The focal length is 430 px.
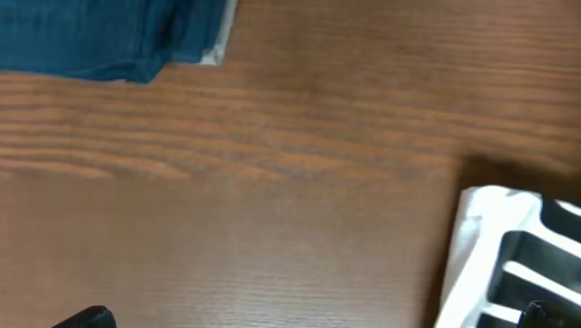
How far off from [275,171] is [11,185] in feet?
0.684

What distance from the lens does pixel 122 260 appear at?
1.112 ft

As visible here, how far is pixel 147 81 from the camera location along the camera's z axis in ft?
0.996

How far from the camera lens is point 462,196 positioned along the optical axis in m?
0.315

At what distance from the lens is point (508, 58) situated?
0.338m

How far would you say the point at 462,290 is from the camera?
11.66 inches

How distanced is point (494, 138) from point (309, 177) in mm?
152

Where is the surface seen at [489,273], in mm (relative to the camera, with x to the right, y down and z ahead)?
(143, 78, 294)

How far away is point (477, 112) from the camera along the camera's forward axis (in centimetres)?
33.6

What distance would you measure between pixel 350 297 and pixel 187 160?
0.167 m

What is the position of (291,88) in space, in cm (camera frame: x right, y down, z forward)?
(0.1, -6.0, 34.4)

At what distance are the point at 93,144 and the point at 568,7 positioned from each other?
0.402 metres

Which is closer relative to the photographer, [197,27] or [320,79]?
[197,27]

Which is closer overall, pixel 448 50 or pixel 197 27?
pixel 197 27

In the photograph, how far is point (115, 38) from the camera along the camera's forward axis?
28.0 cm

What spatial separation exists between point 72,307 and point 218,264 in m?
0.118

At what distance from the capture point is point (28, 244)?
1.127 ft

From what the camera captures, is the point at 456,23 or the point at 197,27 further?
the point at 456,23

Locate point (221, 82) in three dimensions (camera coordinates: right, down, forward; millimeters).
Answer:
(-54, -65, 347)

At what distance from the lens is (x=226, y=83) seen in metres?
0.347

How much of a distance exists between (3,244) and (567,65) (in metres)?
0.473
